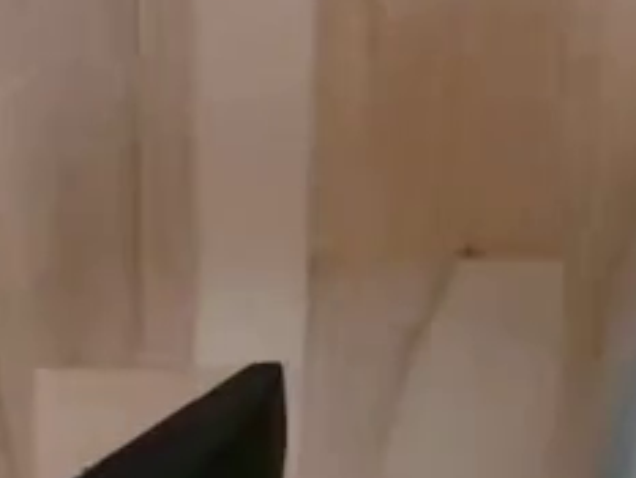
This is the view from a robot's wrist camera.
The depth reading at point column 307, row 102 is 14.2 centimetres.
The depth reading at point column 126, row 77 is 14.1 centimetres.
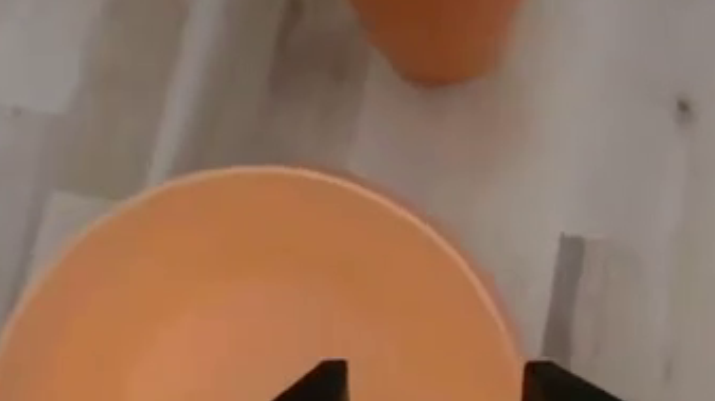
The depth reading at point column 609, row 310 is 25.7 centimetres.
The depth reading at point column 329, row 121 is 29.8 centimetres.
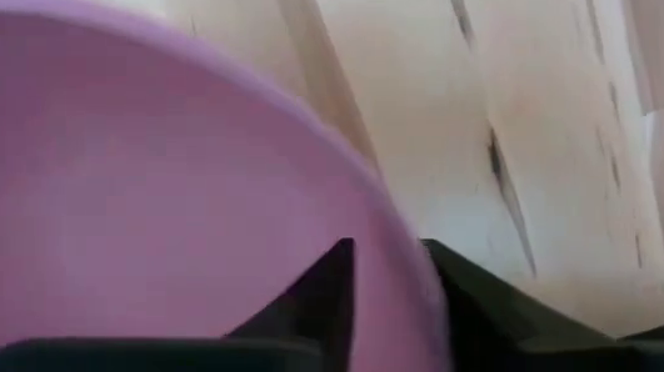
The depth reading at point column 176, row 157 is 13.6 centimetres.
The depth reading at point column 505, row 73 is 12.7 centimetres.
